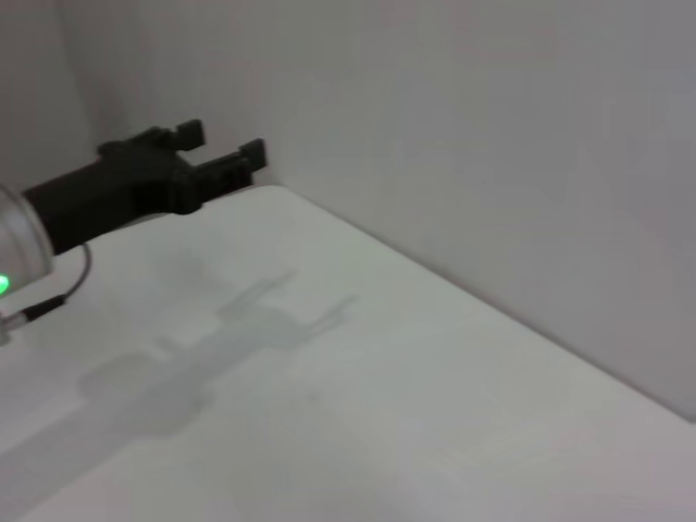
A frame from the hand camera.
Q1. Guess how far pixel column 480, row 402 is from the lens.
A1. 43.5 cm.

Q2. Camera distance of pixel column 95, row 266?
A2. 61.3 cm.

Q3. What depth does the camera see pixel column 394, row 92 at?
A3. 53.6 cm.

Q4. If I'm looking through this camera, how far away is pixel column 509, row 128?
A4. 45.2 cm.

